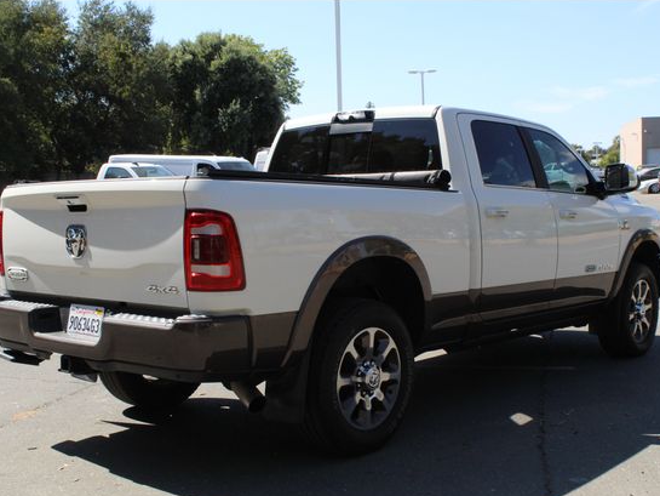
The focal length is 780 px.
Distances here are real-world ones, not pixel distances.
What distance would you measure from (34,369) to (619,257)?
5.13m

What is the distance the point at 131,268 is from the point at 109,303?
10.9 inches

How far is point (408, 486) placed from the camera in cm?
392

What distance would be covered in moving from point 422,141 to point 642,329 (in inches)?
119

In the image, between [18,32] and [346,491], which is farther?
[18,32]

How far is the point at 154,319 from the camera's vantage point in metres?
3.78

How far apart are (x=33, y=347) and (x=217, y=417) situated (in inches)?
57.9

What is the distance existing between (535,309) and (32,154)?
35.0 metres

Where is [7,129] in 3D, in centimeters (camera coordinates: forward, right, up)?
(3416, -1402, 517)

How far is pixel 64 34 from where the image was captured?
138ft

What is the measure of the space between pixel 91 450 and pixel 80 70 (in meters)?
41.1

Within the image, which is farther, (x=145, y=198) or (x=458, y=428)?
(x=458, y=428)

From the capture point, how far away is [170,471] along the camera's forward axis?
426cm

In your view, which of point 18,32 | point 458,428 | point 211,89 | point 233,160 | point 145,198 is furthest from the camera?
point 211,89

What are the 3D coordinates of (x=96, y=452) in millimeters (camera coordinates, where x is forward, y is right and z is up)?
(4636, -1392, -1219)

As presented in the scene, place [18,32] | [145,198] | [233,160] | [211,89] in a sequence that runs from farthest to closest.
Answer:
[211,89], [18,32], [233,160], [145,198]

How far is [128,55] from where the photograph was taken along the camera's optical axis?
43.2 meters

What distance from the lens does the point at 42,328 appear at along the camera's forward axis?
4.30m

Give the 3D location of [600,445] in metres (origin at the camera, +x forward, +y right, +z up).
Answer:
(4.51, 1.59, -1.16)

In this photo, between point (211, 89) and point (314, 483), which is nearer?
point (314, 483)

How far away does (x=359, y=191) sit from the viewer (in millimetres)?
4334

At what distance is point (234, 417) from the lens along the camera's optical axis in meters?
5.34

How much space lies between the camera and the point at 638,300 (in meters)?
6.80
